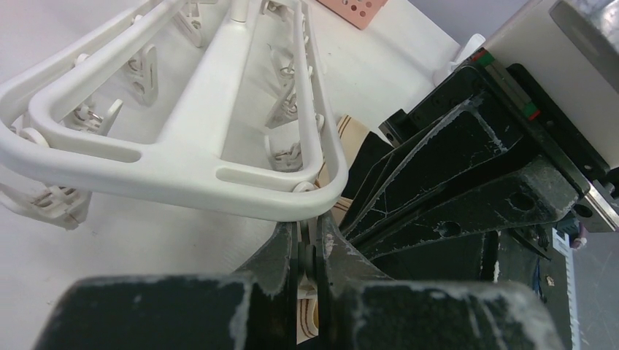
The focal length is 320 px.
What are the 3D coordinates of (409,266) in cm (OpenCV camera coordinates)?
(8.9, 8.5, 29.5)

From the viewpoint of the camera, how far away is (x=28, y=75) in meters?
0.119

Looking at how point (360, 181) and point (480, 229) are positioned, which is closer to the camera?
point (480, 229)

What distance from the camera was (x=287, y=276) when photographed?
7.3 cm

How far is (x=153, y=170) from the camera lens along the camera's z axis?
103 millimetres

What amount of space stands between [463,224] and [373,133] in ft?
0.794

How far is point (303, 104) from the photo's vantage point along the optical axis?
7.18 inches

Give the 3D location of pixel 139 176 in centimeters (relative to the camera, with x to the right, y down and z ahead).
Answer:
(-5.6, 0.0, 10.1)

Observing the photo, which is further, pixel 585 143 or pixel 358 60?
pixel 358 60

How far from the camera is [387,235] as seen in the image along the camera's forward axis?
0.490 ft

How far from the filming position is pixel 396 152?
0.172 meters

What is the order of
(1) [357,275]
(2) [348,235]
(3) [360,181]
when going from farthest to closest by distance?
(3) [360,181] > (2) [348,235] > (1) [357,275]

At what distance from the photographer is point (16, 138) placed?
9.9cm

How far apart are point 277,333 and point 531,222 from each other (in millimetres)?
102

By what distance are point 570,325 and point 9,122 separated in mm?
509

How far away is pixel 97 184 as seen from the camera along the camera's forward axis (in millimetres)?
99

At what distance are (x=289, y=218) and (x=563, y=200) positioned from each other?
9.2 cm

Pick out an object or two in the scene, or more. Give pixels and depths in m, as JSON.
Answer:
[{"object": "tan waistband", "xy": [354, 138], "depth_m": 0.342}]
